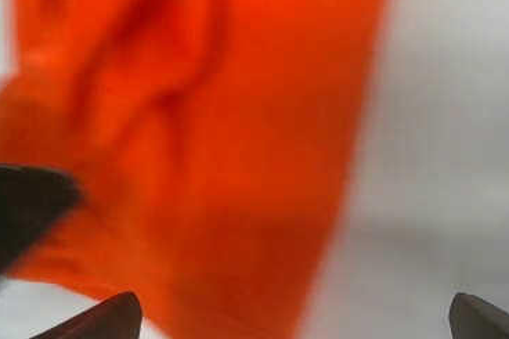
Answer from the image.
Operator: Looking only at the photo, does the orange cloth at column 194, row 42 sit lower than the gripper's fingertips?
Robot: No.
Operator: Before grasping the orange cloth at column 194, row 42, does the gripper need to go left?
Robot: Yes
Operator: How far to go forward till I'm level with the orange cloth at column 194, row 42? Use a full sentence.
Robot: In the gripper's forward direction, the gap from the tips to the orange cloth at column 194, row 42 measures 0.078 metres.
